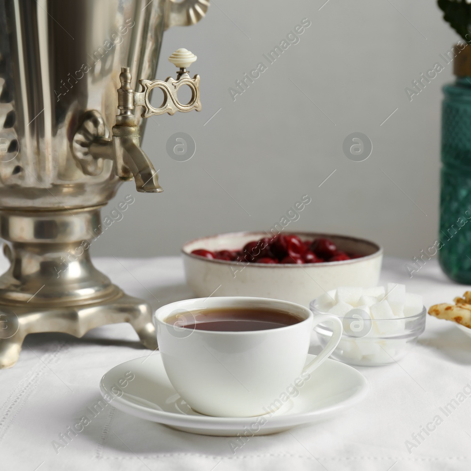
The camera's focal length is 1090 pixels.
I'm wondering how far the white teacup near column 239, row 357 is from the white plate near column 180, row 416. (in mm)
47 mm

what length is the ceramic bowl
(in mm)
145 mm

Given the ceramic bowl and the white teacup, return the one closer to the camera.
The white teacup

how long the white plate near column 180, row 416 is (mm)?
151 mm

